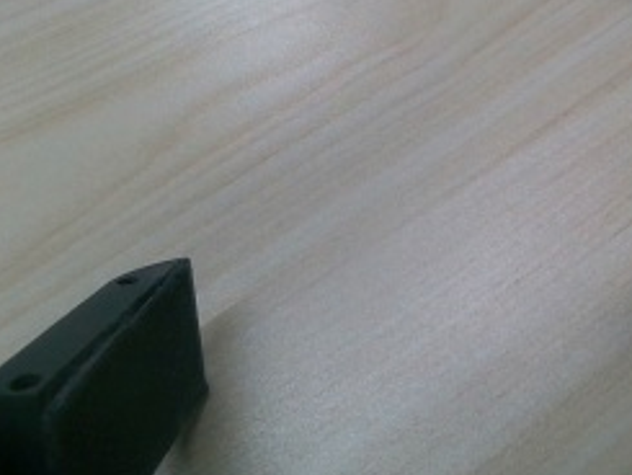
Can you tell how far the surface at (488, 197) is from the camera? 11.5 centimeters
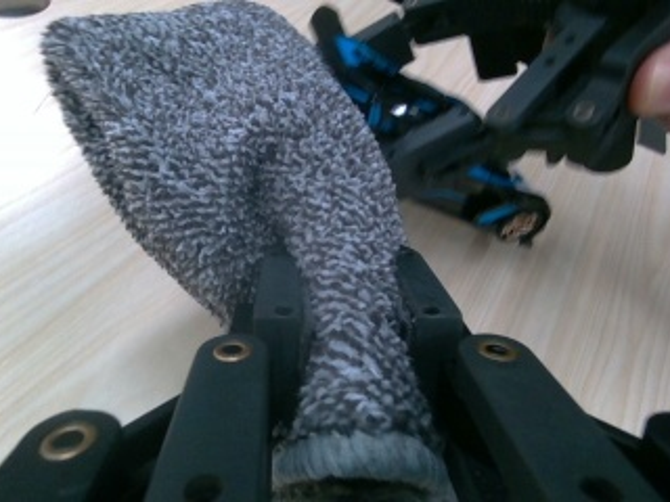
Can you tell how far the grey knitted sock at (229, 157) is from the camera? 10.0 centimeters
